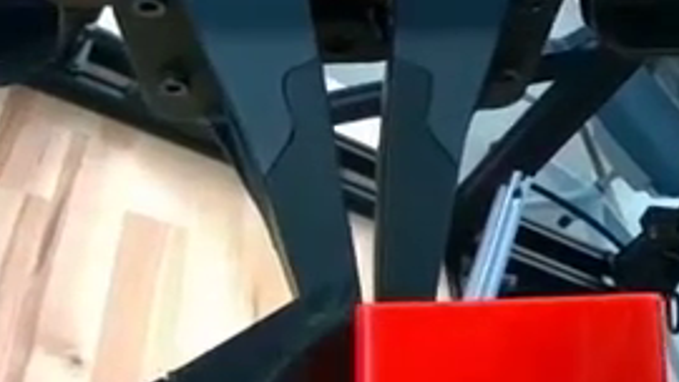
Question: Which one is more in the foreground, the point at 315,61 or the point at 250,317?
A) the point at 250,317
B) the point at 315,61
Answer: B) the point at 315,61

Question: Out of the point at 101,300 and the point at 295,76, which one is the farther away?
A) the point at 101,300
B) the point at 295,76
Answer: A) the point at 101,300

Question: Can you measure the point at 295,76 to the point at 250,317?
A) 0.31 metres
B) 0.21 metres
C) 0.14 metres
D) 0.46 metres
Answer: D) 0.46 metres

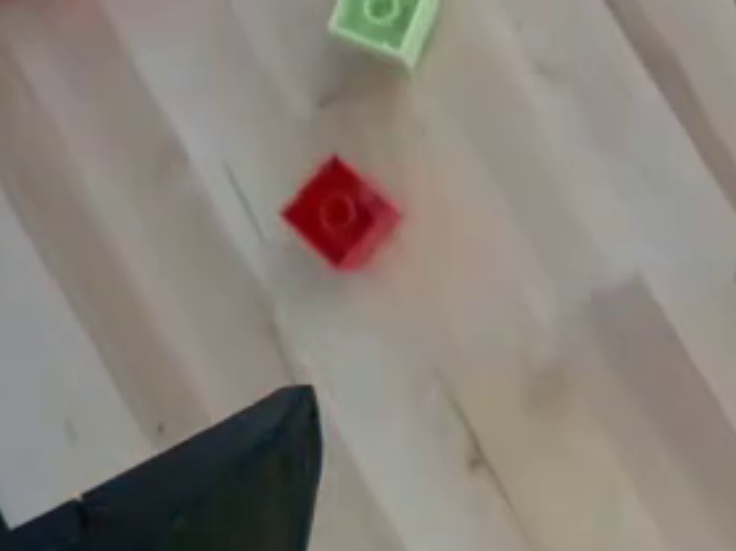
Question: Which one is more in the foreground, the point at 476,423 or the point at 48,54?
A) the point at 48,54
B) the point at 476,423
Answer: B) the point at 476,423

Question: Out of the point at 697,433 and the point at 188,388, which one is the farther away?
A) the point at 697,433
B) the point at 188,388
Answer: B) the point at 188,388

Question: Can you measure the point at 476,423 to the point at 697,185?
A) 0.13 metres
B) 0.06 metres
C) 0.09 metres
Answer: A) 0.13 metres

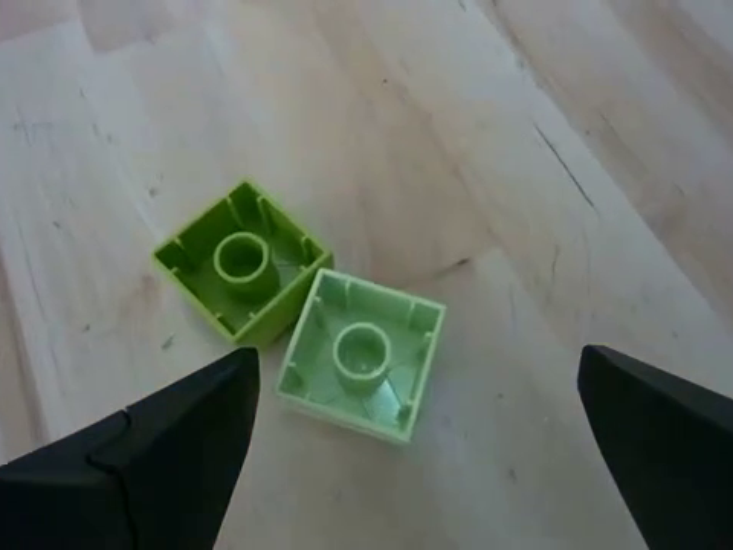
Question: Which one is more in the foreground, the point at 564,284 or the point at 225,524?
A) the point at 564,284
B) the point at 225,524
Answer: B) the point at 225,524

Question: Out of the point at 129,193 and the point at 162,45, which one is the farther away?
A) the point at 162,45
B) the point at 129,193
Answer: A) the point at 162,45

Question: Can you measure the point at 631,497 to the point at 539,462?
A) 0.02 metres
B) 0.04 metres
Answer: B) 0.04 metres

